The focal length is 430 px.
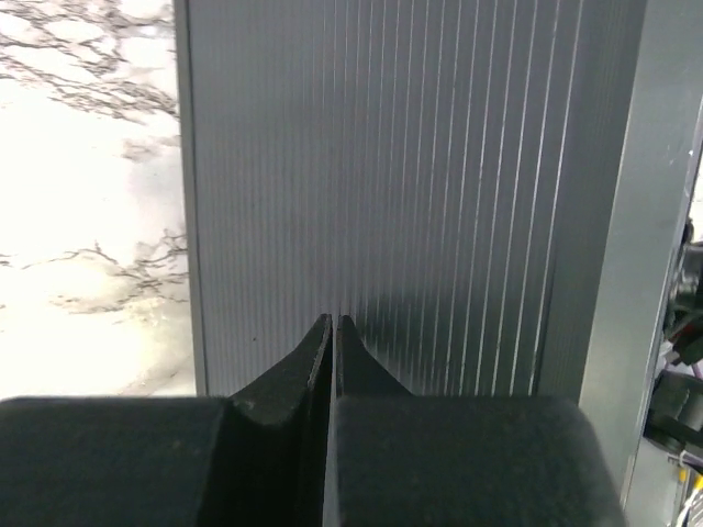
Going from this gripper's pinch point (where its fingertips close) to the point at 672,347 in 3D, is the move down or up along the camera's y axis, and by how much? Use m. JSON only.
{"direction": "down", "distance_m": 0.037}

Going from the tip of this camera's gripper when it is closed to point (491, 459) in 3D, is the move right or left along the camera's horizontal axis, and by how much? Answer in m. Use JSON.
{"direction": "right", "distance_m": 0.016}

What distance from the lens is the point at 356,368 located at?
96mm

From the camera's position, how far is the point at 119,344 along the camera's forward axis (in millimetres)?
288

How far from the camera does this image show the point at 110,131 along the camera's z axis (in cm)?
25.8

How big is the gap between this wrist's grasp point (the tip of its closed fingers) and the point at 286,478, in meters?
0.09

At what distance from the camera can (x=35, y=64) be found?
23.5 centimetres

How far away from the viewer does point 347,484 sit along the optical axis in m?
0.03

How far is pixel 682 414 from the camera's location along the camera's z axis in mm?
476

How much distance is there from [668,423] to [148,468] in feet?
1.97

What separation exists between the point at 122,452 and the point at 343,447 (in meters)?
0.02

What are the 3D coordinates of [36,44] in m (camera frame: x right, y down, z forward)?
(-0.174, -0.123, 0.233)

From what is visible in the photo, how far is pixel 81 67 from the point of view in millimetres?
245

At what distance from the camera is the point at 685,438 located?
0.46 m

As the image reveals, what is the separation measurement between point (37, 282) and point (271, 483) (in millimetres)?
273

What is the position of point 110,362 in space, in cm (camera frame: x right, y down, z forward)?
(-16.5, 6.3, 28.7)

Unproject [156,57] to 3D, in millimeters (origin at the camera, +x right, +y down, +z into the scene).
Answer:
(-122, -129, 261)

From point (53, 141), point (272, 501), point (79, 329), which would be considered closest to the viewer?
point (272, 501)

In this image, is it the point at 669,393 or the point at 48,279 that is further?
the point at 669,393

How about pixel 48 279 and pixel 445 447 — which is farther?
pixel 48 279

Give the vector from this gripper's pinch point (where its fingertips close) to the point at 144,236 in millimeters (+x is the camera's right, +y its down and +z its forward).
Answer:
(-131, -40, 131)

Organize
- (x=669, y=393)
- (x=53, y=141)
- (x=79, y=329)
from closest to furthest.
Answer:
1. (x=53, y=141)
2. (x=79, y=329)
3. (x=669, y=393)

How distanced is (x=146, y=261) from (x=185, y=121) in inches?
3.77

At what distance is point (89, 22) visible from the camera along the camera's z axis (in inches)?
9.52

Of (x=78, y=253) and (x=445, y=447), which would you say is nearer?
(x=445, y=447)

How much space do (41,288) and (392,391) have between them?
0.26 metres

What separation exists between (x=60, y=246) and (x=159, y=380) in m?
0.11
